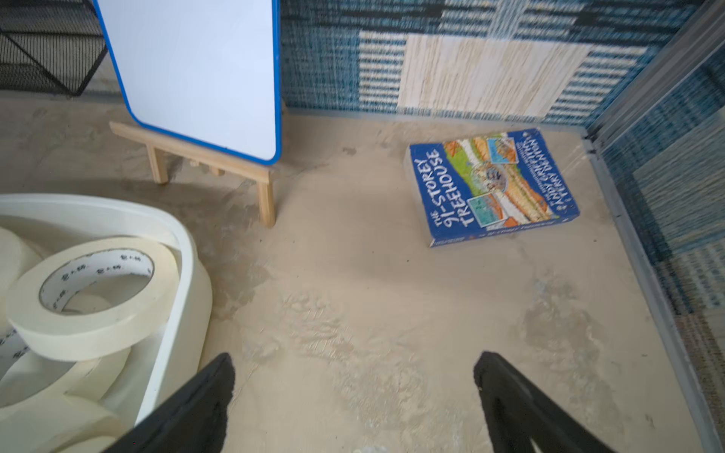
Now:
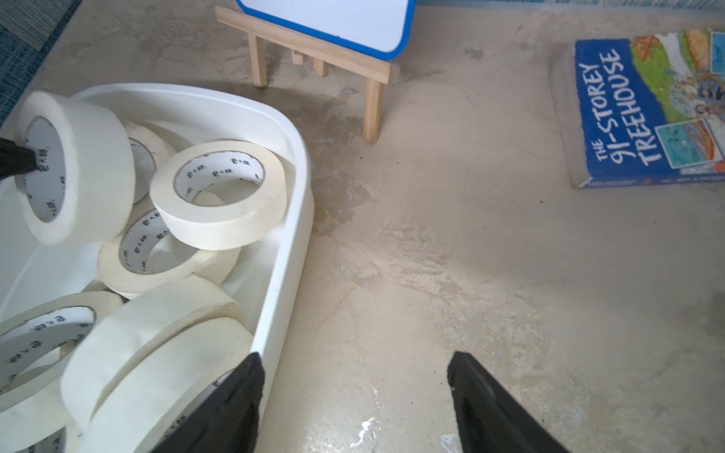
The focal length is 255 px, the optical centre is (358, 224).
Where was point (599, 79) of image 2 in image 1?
[429, 169]
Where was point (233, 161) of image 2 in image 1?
[123, 257]
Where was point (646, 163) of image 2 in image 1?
[465, 225]
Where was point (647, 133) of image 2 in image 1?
[463, 204]
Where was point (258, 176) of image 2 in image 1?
[150, 270]
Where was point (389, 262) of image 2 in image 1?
[289, 334]
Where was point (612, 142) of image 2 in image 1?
[443, 212]
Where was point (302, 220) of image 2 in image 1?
[189, 311]
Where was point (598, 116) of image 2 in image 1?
[432, 194]
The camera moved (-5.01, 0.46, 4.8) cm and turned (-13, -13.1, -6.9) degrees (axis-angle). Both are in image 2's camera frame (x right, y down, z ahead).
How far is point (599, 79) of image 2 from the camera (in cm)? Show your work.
Match in image 1: (429, 169)
Lens distortion: small, but non-square pixels can throw off triangulation
Depth by eye ~ 24.3 cm
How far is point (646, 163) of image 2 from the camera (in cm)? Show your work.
Match in image 1: (465, 225)
Lens distortion: small
Without the rotation = (465, 225) rotated by (13, 13.1, 6.9) degrees = (548, 181)
Shift in x = 548 - 646 = -98 px
Pixels from centre = 548 - 358 = 190 px
Depth = (focal length * move right - pixels from centre * move ahead) / shift = (255 * (-5.01) - 190 * 4.8) / (-98) = (-1277.55 - 912) / (-98) = -2189.55 / (-98) = 22.3 cm
